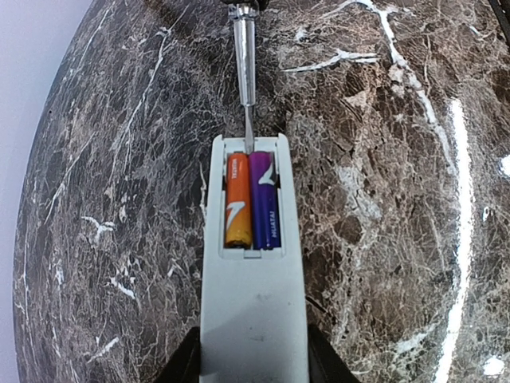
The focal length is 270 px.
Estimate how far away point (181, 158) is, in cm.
22.1
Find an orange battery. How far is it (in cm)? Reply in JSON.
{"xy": [237, 217], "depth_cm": 10.4}
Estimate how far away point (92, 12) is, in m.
0.459
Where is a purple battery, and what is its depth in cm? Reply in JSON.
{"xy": [264, 219], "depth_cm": 10.3}
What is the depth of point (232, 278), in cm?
9.1
